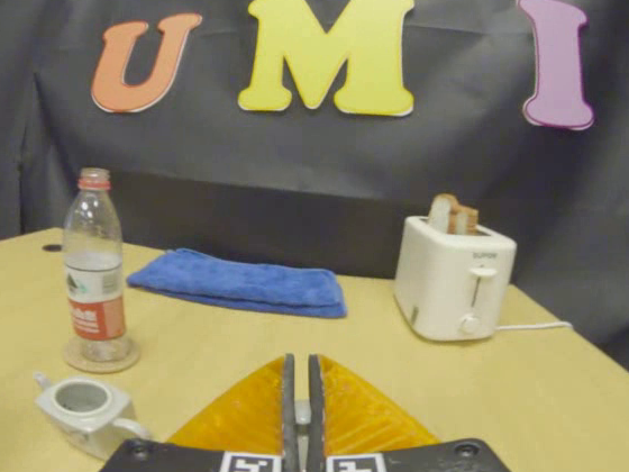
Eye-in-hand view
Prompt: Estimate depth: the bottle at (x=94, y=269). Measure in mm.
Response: 311 millimetres

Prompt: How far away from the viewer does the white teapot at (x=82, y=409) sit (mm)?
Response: 206 millimetres

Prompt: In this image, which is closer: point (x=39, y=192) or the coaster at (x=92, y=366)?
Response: the coaster at (x=92, y=366)

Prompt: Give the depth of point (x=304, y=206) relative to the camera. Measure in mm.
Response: 712 millimetres

